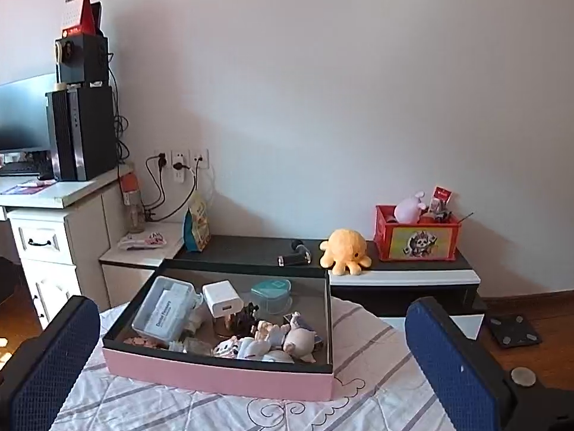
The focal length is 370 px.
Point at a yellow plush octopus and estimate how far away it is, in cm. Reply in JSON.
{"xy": [344, 249], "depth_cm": 127.5}
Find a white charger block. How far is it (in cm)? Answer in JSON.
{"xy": [221, 298], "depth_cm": 46.0}
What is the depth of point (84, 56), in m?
1.256
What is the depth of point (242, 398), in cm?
38.3
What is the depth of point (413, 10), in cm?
127.3
